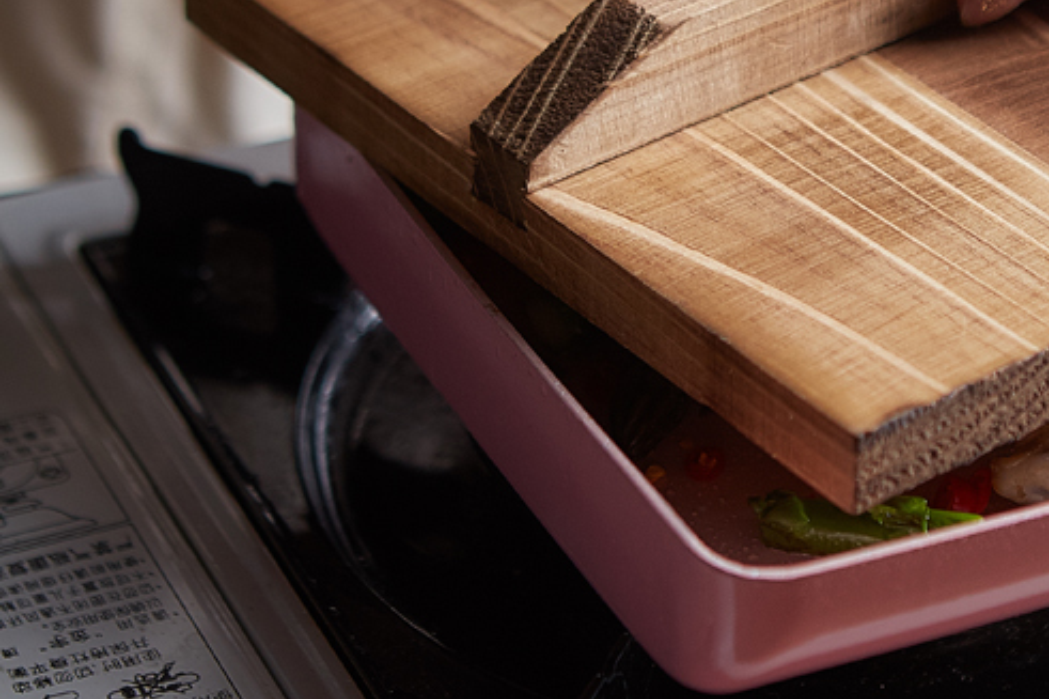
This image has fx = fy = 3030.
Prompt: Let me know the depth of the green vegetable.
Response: 499 millimetres

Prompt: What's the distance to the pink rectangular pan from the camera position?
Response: 465 millimetres

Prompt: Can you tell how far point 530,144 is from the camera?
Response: 499 millimetres

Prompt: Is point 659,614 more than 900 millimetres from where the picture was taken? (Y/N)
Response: N

